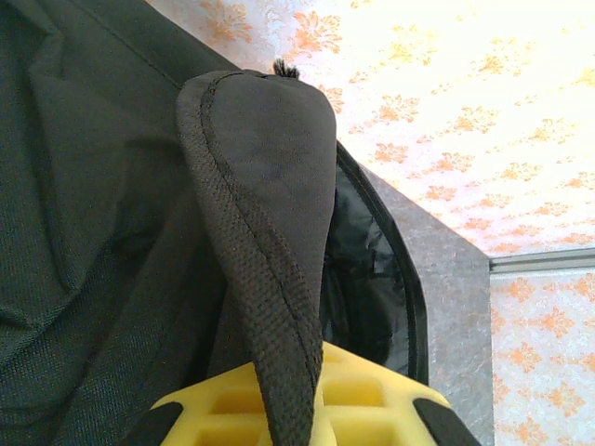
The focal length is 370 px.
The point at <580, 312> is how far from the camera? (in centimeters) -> 70.8 centimeters.
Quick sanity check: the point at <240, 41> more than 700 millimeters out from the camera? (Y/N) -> N
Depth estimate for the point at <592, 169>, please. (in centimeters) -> Approximately 49.6 centimeters.
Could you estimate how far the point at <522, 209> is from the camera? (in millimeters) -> 622 millimeters or so.
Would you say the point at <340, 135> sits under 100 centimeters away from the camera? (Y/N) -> Y
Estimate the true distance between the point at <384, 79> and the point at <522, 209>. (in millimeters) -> roughly 386 millimeters
